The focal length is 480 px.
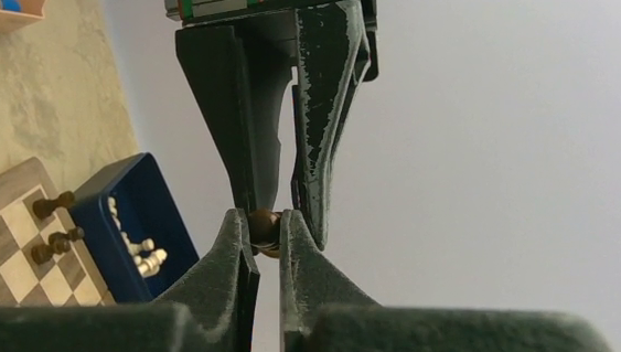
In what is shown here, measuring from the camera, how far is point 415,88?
0.707 meters

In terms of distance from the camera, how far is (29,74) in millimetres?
475

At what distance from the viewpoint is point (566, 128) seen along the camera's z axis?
68.6 cm

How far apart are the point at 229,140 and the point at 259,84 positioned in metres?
0.023

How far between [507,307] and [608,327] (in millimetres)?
128

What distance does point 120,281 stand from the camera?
1.474ft

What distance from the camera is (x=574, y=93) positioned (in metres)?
0.688

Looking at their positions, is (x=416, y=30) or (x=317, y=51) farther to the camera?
(x=416, y=30)

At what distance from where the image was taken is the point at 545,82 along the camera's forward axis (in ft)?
2.269

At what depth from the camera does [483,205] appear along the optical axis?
69.1 centimetres

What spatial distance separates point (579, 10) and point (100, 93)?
26.72 inches

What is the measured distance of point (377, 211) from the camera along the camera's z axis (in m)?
0.707

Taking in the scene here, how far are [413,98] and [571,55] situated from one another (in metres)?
0.222

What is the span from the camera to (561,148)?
0.686 metres

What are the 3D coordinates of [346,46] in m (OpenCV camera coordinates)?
(0.011, -0.041, 0.151)

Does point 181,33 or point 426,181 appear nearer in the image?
point 181,33

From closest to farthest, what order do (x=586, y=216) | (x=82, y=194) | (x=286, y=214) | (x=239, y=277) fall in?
(x=239, y=277), (x=286, y=214), (x=82, y=194), (x=586, y=216)

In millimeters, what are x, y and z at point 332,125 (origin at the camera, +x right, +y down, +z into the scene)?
(7, -16, 154)

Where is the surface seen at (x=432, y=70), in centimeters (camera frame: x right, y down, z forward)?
(17.5, -15.3, 70.6)

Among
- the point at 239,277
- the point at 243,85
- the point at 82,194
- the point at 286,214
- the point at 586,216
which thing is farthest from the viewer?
the point at 586,216

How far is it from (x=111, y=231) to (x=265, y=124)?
323 millimetres

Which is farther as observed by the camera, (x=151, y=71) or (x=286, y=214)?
(x=151, y=71)

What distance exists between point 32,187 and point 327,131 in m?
0.330
